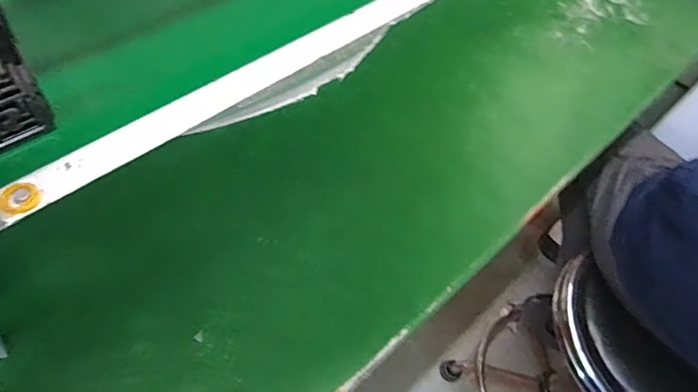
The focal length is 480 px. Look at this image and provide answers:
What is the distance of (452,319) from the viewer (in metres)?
1.156

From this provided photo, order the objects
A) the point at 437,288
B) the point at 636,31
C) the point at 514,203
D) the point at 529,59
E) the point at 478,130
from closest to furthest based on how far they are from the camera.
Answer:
the point at 437,288, the point at 514,203, the point at 478,130, the point at 529,59, the point at 636,31

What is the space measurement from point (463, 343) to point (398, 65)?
0.785 metres

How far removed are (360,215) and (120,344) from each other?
24.2 cm

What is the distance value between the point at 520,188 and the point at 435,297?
0.160m

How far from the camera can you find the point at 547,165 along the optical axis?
1.752 ft

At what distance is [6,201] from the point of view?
42.2 centimetres

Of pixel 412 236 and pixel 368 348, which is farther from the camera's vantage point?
pixel 412 236

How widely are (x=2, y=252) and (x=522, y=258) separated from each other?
1.166 m

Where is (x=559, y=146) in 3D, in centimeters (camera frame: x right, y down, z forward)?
(22.8, -5.5, 54.8)

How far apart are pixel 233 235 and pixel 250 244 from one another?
0.060ft

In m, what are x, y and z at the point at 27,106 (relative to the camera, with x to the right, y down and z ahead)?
(-0.313, -0.087, 0.434)

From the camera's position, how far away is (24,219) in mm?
421

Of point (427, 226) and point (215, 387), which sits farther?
point (427, 226)

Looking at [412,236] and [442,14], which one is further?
[442,14]

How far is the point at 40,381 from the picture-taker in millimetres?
354

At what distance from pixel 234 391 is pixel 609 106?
51.9 cm

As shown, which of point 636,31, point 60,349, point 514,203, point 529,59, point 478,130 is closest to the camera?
point 60,349

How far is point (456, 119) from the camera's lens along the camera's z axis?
22.15 inches

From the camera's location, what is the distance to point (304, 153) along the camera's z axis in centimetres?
50.4

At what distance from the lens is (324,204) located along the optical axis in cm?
48.0

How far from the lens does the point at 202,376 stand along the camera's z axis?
37.6cm

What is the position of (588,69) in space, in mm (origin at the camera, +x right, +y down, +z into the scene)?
(301, -162, 632)
